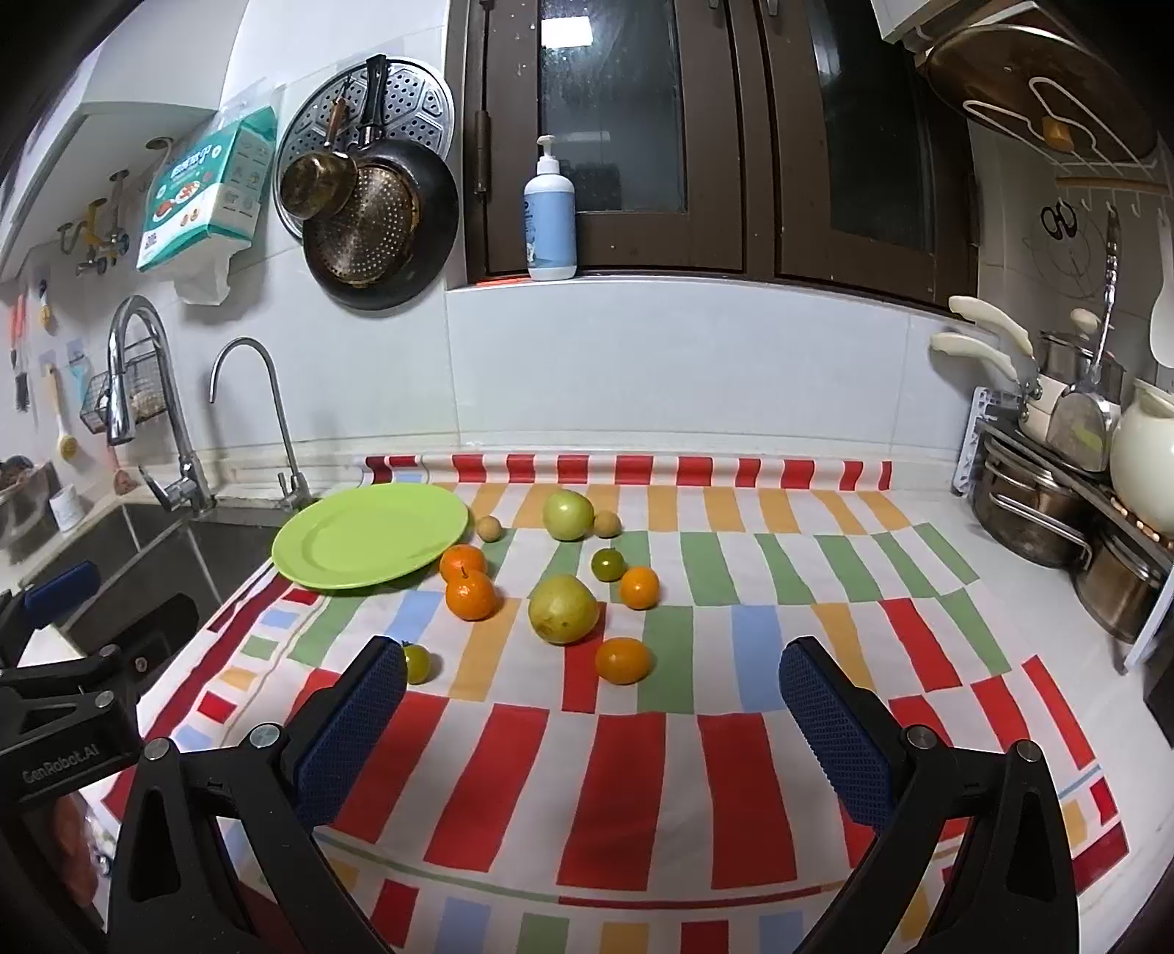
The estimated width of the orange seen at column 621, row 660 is 1.4 inches.
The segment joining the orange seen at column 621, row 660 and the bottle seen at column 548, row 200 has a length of 18.6 inches.
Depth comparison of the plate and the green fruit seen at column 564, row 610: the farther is the plate.
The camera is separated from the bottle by 16.7 inches.
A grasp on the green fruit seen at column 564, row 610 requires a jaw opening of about 1.9 inches.
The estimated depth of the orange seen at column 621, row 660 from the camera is 10.8 inches.
